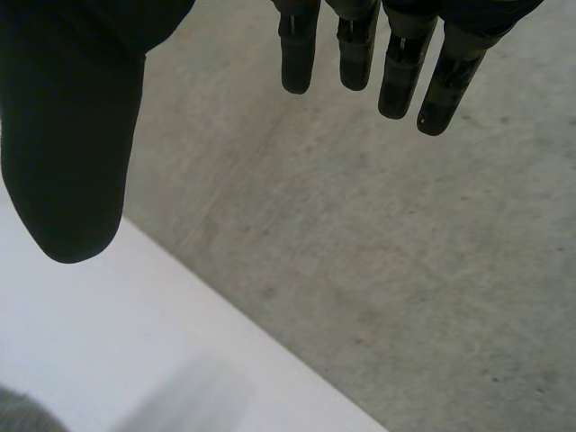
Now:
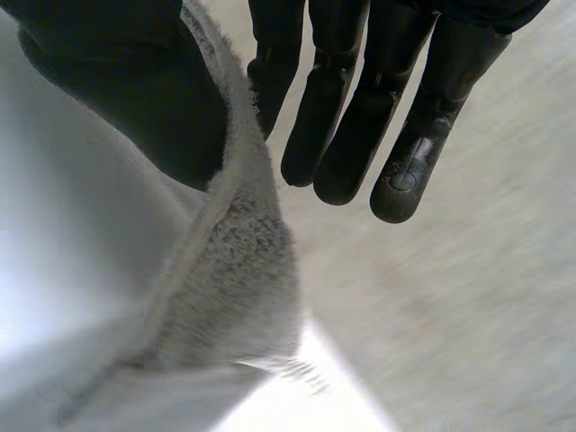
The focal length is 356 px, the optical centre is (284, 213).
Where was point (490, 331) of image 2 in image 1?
[424, 320]
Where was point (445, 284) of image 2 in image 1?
[383, 294]
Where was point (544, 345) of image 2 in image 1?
[462, 320]
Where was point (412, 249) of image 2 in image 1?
[352, 273]
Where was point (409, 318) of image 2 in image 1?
[363, 326]
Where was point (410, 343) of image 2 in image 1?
[369, 345]
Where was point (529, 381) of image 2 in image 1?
[459, 349]
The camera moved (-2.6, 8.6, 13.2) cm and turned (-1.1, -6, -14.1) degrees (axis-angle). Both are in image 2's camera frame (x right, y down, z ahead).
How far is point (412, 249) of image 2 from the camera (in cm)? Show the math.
Match in image 1: (352, 273)
Lens distortion: small
With the camera's turn undone = (352, 273) rotated by (1.1, 6, 14.1) degrees = (374, 287)
Shift in x = 374 - 412 = -38 px
Pixels from centre = 374 - 284 = 90 px
Depth = (focal length · move right - pixels from centre · move ahead) / shift = (356 · (-2.6) - 90 · 13.2) / (-38) = (-925.6 - 1188) / (-38) = -2113.6 / (-38) = 55.6 cm
